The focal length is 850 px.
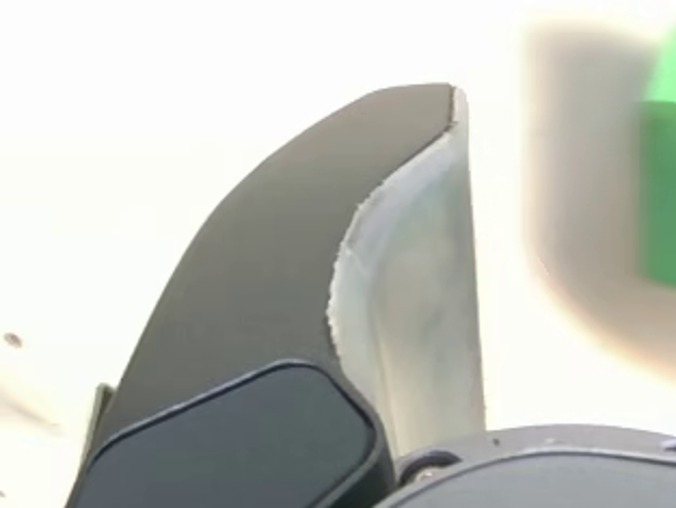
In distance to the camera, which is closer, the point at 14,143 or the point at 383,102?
the point at 383,102

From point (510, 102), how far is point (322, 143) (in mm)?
104

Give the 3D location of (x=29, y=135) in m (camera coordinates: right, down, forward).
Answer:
(-0.098, -0.039, 0.286)

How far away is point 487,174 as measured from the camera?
0.689 feet

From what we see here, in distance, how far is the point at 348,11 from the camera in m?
0.201

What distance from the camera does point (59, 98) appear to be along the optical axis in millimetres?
268

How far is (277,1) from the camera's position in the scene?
209 mm

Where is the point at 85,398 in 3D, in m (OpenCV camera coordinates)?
(-0.101, 0.058, 0.368)

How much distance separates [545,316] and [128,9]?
14.1 cm

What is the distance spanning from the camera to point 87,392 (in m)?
0.365

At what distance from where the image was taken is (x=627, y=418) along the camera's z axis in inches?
9.31

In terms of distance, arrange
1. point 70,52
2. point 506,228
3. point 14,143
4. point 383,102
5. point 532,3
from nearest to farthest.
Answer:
point 383,102 → point 532,3 → point 506,228 → point 70,52 → point 14,143

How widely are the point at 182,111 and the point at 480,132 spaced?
0.090 metres

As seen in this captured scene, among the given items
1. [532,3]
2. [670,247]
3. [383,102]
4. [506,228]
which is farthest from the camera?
[506,228]

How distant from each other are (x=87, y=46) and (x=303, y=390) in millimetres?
202

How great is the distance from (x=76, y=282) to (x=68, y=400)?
0.076 meters

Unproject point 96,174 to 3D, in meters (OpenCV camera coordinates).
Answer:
(-0.076, -0.026, 0.281)

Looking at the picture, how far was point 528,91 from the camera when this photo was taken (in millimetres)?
191

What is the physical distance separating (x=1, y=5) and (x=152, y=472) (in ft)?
0.730

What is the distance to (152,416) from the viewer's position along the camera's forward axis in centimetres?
7.6

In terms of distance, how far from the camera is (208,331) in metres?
0.082
